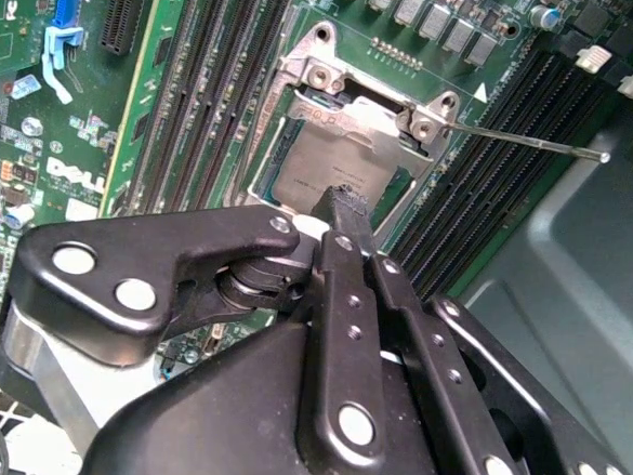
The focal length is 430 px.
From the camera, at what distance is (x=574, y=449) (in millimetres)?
86

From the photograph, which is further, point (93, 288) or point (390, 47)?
point (390, 47)

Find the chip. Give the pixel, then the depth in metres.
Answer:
[335,166], 0.175 metres

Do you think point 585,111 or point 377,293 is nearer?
point 377,293

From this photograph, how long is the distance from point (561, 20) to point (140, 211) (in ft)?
0.594

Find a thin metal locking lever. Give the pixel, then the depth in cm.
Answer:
[526,141], 13.0 cm

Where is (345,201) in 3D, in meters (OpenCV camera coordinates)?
(0.010, -0.013, 0.155)

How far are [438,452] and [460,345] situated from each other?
4.1 centimetres

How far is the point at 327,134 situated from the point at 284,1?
1.93 inches

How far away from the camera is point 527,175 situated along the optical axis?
185 millimetres

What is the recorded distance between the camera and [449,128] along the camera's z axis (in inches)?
6.69

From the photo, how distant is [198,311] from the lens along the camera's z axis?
10.2 centimetres

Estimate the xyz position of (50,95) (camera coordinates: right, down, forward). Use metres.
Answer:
(-0.106, -0.056, 0.167)

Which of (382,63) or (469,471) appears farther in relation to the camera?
(382,63)

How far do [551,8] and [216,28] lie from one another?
120 mm

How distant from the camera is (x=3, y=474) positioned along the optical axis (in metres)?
0.214

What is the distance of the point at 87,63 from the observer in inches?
6.34

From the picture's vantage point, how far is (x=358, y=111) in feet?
0.513

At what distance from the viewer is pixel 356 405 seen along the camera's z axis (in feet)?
0.215
